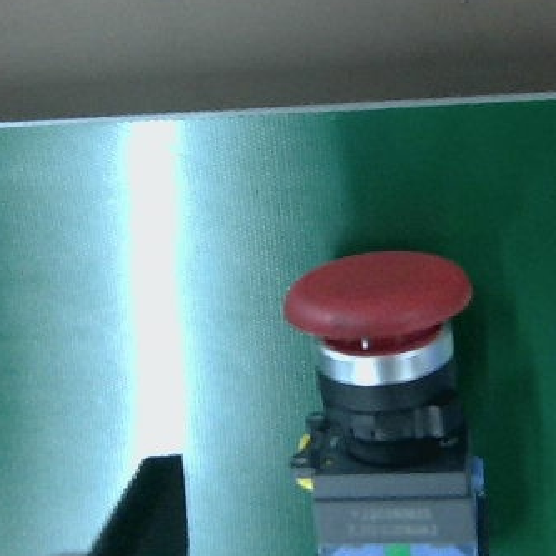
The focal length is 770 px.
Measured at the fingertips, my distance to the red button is 37mm.
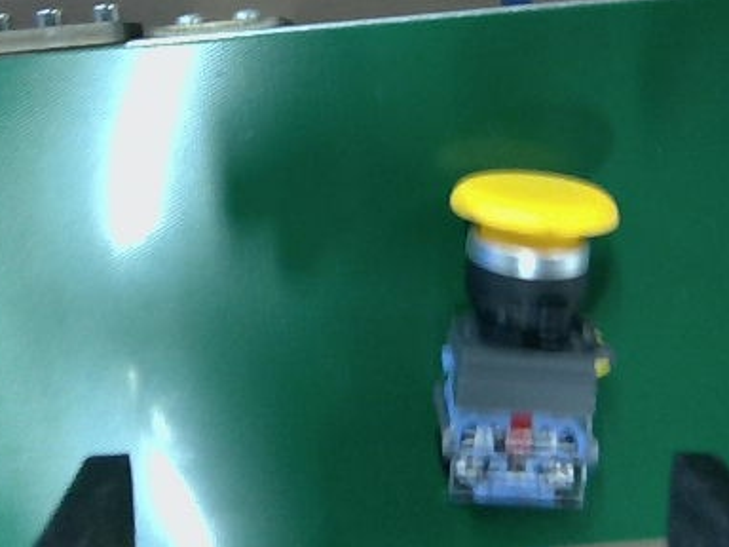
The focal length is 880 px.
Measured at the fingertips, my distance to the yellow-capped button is 77mm.
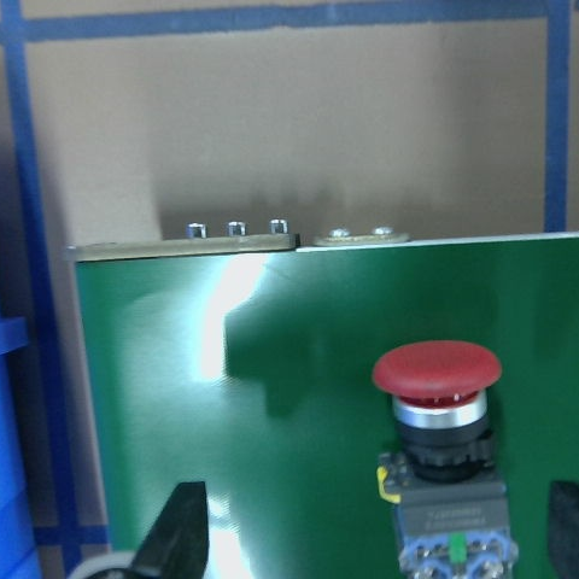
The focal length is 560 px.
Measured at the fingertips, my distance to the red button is 47mm.
